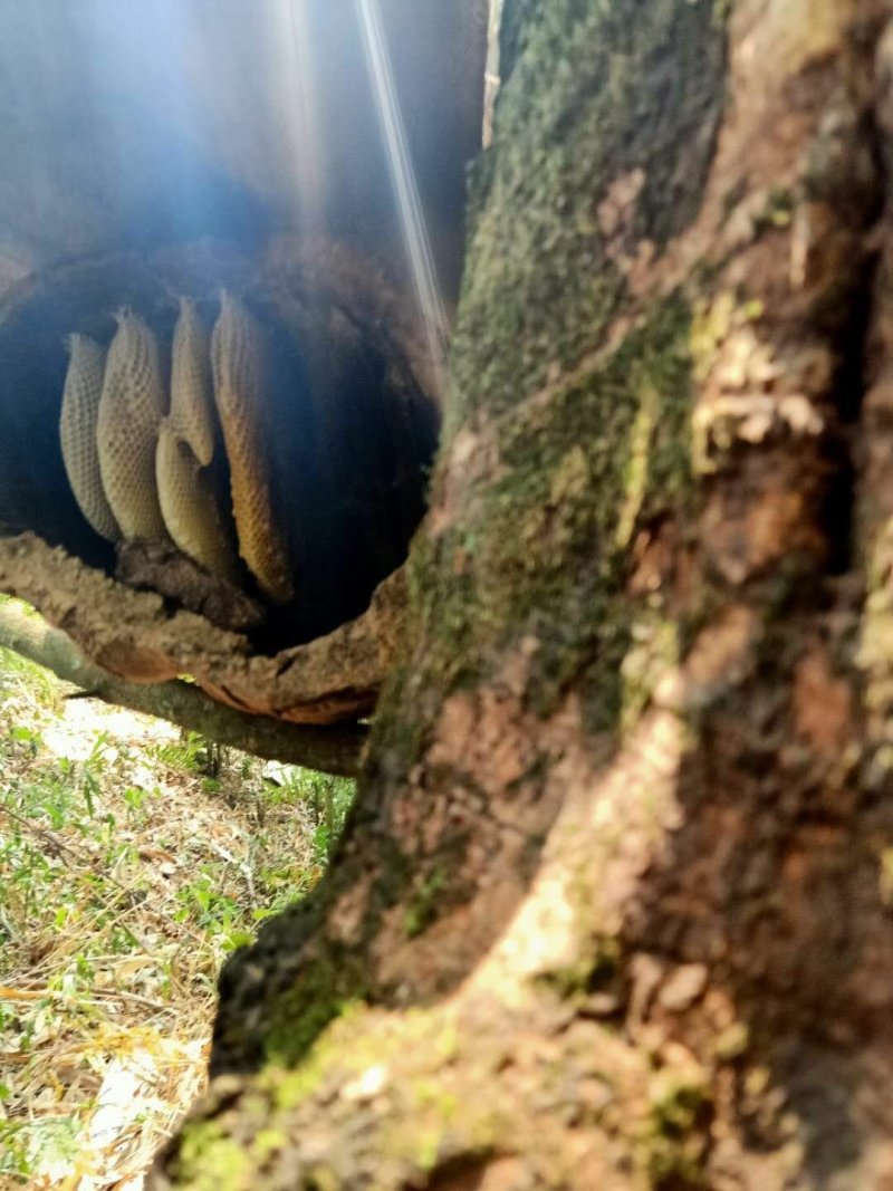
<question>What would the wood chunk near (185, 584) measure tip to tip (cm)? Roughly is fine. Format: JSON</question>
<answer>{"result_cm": 11}</answer>
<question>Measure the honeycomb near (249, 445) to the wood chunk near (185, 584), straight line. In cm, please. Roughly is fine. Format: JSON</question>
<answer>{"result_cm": 10}</answer>
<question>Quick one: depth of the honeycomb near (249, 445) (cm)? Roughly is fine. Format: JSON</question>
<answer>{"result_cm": 82}</answer>
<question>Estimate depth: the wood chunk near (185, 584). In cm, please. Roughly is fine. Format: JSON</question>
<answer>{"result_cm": 82}</answer>
